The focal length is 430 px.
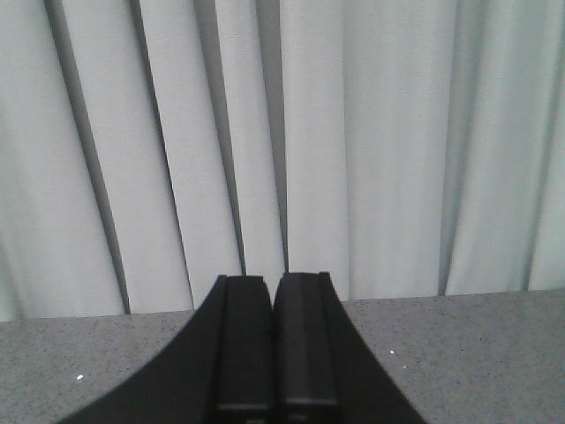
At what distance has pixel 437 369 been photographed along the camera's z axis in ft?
1.721

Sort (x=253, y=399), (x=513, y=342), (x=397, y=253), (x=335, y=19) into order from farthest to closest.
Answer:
(x=397, y=253) → (x=513, y=342) → (x=335, y=19) → (x=253, y=399)

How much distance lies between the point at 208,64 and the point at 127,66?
9.7 cm

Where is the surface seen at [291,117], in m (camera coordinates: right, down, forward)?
(0.025, -0.096, 0.547)

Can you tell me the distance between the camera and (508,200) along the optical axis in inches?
24.13

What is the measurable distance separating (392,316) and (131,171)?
1.349 feet

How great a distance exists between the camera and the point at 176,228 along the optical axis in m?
0.604

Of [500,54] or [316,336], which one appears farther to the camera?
[500,54]

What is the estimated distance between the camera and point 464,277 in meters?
0.649

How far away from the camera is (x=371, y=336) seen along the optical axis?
1.919ft

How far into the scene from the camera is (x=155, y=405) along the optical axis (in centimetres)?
6.4

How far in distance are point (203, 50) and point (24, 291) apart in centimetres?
45.5

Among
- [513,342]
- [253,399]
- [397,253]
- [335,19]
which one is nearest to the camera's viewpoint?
[253,399]

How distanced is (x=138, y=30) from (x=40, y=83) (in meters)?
0.139

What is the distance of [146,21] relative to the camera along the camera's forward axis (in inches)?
19.85

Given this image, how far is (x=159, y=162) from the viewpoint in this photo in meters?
0.571

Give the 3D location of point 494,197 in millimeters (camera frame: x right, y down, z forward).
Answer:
(306, 5, 604)

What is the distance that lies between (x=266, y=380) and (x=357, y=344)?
19 mm

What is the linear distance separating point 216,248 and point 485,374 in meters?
0.368

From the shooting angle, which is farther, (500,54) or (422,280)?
(422,280)

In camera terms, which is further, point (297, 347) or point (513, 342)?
point (513, 342)

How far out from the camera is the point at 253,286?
10.6 cm

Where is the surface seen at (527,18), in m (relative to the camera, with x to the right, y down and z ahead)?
(0.306, -0.210, 0.527)
